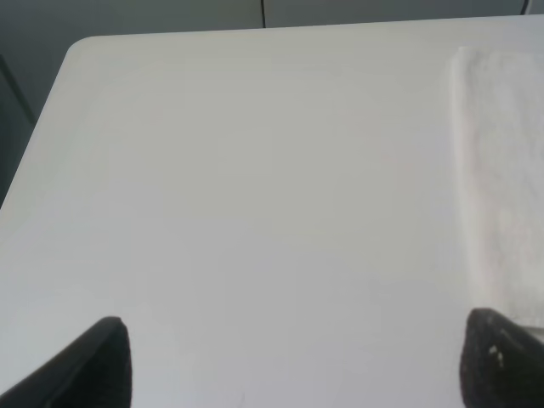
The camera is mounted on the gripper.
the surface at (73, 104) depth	584mm.
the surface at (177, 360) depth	386mm.
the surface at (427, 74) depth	591mm.
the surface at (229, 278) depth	431mm.
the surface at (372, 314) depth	405mm.
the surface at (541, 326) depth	393mm.
